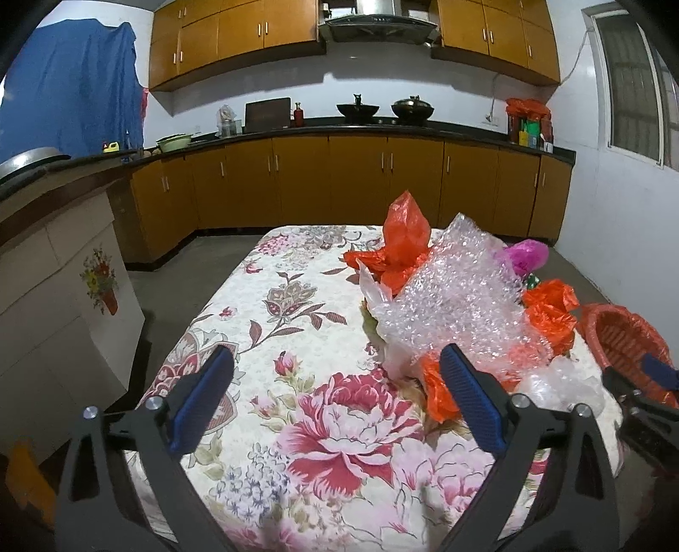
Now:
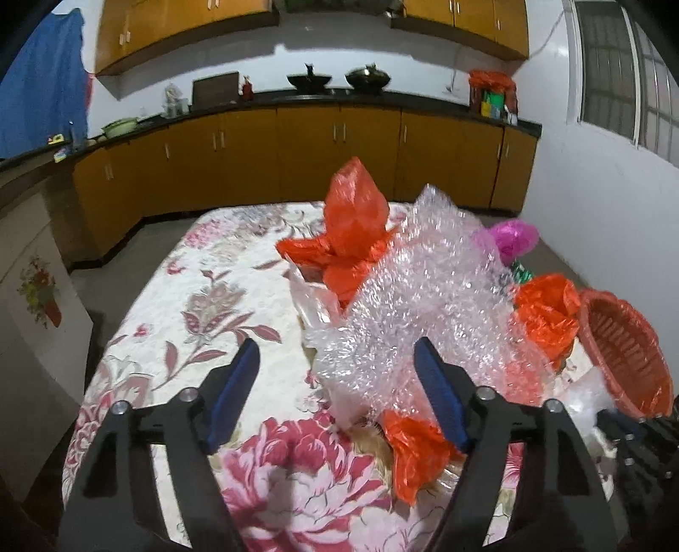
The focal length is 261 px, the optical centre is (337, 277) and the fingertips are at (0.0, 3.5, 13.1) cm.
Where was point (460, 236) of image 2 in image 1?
[481, 250]
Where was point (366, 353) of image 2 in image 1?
[413, 315]
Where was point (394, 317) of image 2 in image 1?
[431, 297]
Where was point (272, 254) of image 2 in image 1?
[337, 264]
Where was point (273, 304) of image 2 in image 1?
[340, 298]
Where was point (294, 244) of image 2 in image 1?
[357, 254]
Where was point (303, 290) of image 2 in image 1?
[370, 281]
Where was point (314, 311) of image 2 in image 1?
[378, 294]
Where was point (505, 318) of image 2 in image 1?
[512, 309]
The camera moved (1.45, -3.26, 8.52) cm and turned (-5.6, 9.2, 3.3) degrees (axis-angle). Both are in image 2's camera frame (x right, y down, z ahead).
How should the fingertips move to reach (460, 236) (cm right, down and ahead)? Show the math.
Same point in image 1: (481, 250)
Lens distortion: too large to triangulate
Depth by eye ≈ 20.6 cm
Right of the camera ≈ 10.6 cm
Down from the camera ≈ -3.5 cm
From the fingertips = (right, down, depth) - fingertips = (10.6, -3.5, 20.6) - (0.0, 3.5, 13.1) = (10.6, -7.0, 7.5) cm
If I closed now, would that point be between the fingertips? no
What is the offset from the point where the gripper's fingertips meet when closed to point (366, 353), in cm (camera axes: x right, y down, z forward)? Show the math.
Same point in image 1: (413, 315)
Lens distortion: small
Corrected for the turn = (413, 315) rotated by (5.6, -9.2, -3.3) degrees = (370, 285)
Disparity in y = 285 - 353 = -68 px
Pixels from centre = 285 - 277 = 8 px
Depth = (focal length · move down - pixels from centre · move ahead) / disparity = (261 · (-3.26) - 8 · 8.52) / (-68) = (-850.86 - 68.16) / (-68) = -919.02 / (-68) = 13.5 cm
Right of the camera ≈ 1.5 cm
Down from the camera ≈ 4.1 cm
From the fingertips = (right, down, depth) - fingertips = (1.5, 4.1, 13.5) - (0.0, 3.5, 13.1) = (1.5, 0.6, 0.4) cm
If I closed now, would that point be between the fingertips? yes
